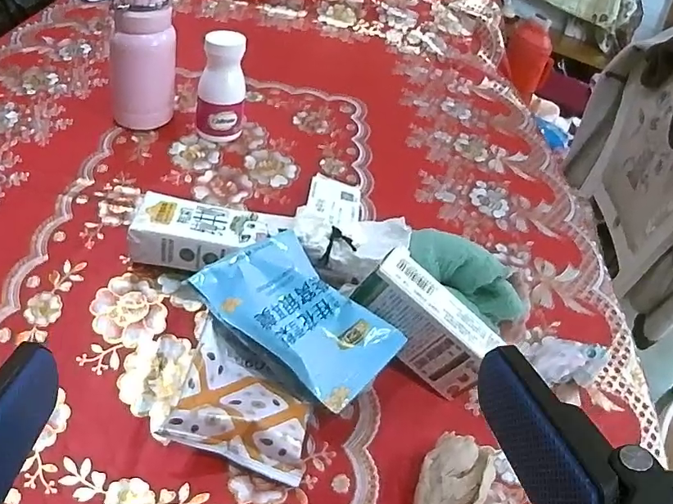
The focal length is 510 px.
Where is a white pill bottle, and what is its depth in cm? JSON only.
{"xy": [223, 88], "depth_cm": 48.0}
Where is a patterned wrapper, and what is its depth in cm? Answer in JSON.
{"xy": [235, 411], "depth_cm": 25.3}
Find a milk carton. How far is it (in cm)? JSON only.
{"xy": [194, 240], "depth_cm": 35.3}
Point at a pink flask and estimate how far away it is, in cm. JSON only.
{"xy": [142, 51], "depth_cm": 45.8}
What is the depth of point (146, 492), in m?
0.248
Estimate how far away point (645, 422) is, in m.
0.300
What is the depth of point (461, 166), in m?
0.544
